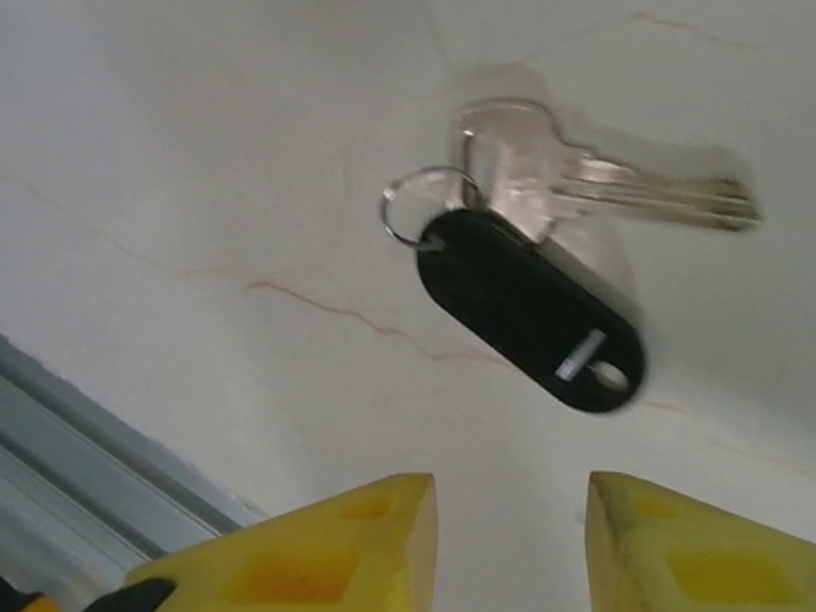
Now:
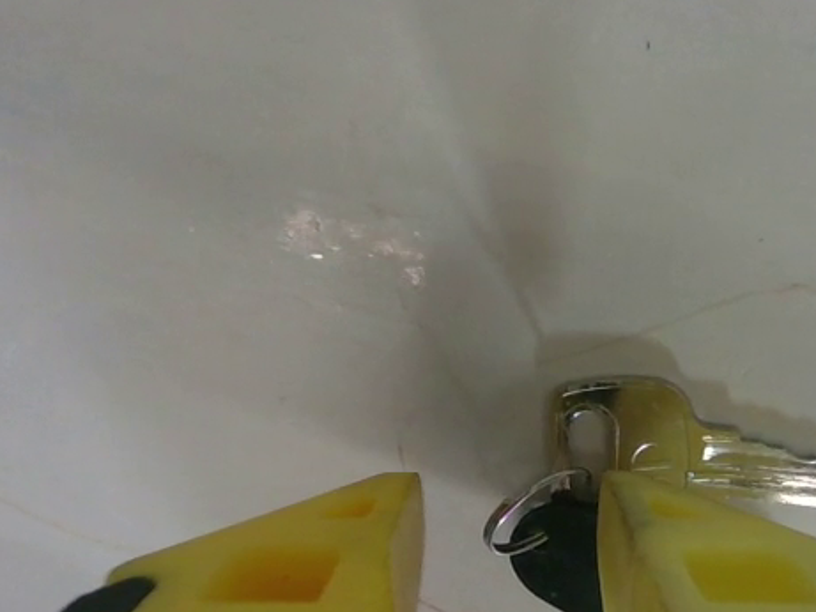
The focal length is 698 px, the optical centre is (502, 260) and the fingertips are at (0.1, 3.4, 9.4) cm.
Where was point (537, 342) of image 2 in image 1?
[445, 72]
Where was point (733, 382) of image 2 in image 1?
[591, 105]
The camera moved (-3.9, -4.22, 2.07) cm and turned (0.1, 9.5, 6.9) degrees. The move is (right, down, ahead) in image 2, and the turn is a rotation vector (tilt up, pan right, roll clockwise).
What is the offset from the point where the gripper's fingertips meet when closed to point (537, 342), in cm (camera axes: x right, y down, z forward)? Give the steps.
In image 1: (445, 72)
Lens distortion: small
With the camera's turn undone = (445, 72) rotated by (-0.1, -9.5, -6.9) degrees = (303, 83)
Shift in y = 83 − 342 = -259 px
Pixels from centre = 83 − 260 = -177 px
Depth = (focal length × move down − pixels from centre × move ahead) / shift = (698 × (-4.22) − (-177) × 2.07) / (-259) = (-2945.56 − (-366.39)) / (-259) = -2579.17 / (-259) = 10.0 cm
Right of the camera = (x − centre x) × depth / focal length = (537 − 502) × 10.0 / 698 = 0.5 cm
Down from the camera = (y − centre y) × depth / focal length = (342 − 260) × 10.0 / 698 = 1.2 cm
Offset = (right, down, depth) − fingertips = (0.5, 1.2, 10.0) − (0.1, 3.4, 9.4) = (0.4, -2.2, 0.6) cm
Between the fingers? maybe
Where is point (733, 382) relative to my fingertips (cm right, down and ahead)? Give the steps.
In image 1: (591, 105)
Lens distortion: small
With the camera's turn undone = (591, 105) rotated by (-0.1, -9.5, -6.9) degrees = (456, 104)
Shift in y = 104 − 382 = -278 px
Pixels from centre = 104 − 260 = -156 px
Depth = (focal length × move down − pixels from centre × move ahead) / shift = (698 × (-4.22) − (-156) × 2.07) / (-278) = (-2945.56 − (-322.92)) / (-278) = -2622.64 / (-278) = 9.4 cm
Right of the camera = (x − centre x) × depth / focal length = (733 − 502) × 9.4 / 698 = 3.1 cm
Down from the camera = (y − centre y) × depth / focal length = (382 − 260) × 9.4 / 698 = 1.6 cm
Offset = (right, down, depth) − fingertips = (3.1, 1.6, 9.4) − (0.1, 3.4, 9.4) = (3.0, -1.8, 0.0) cm
Between the fingers? maybe
